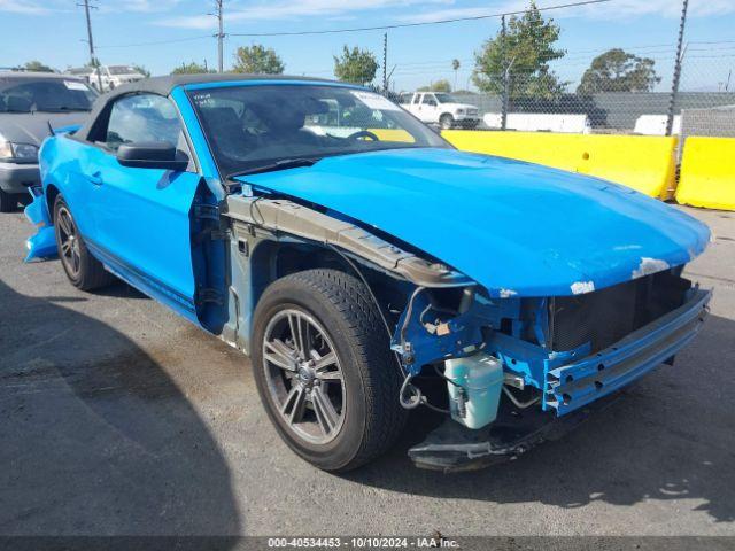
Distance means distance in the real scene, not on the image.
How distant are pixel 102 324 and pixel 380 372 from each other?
2850 mm

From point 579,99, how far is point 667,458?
54.5 ft

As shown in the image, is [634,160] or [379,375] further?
[634,160]

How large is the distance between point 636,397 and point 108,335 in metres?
3.35

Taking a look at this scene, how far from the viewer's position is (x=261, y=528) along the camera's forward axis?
234cm

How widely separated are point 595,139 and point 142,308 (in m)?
7.19

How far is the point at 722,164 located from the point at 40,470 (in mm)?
8675

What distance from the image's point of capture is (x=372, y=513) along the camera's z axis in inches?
95.3

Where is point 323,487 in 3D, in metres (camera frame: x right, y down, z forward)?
(-0.19, 0.90, 2.59)

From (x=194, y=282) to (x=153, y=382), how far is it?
710mm

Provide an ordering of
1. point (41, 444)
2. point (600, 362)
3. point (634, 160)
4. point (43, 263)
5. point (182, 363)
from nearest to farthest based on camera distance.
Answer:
point (600, 362)
point (41, 444)
point (182, 363)
point (43, 263)
point (634, 160)

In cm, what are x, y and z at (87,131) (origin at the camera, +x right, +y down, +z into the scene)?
(-210, -108, 459)

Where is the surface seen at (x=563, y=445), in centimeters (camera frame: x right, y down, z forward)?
(92, 80, 286)

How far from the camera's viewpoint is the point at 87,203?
434 cm

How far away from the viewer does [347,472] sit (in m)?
2.61

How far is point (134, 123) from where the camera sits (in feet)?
13.4

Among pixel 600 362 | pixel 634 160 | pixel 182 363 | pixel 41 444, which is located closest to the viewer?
pixel 600 362

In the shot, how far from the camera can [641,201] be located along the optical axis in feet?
9.87

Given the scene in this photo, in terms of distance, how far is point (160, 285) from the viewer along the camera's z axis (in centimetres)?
364

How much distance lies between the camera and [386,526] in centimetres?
235

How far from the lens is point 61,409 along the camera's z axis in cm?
321

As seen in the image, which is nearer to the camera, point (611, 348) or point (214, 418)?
point (611, 348)

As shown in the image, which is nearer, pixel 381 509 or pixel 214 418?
pixel 381 509
